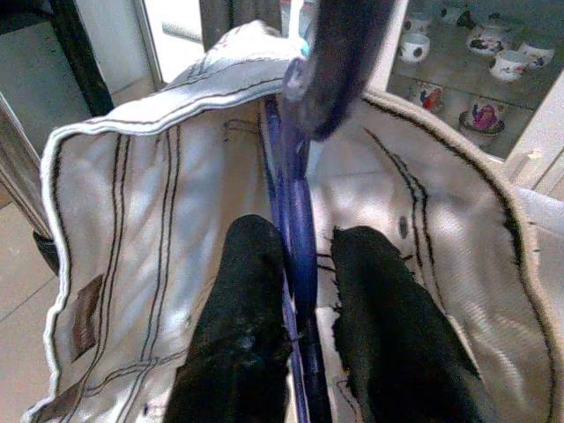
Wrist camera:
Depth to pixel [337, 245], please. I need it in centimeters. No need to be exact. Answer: 9 cm.
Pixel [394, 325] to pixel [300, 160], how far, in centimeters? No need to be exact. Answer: 4 cm.
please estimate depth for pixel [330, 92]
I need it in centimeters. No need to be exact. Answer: 7 cm.
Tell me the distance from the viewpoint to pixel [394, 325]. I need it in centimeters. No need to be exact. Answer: 6 cm.
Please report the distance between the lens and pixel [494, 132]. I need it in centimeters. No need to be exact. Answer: 67 cm.
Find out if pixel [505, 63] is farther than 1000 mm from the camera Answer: No.
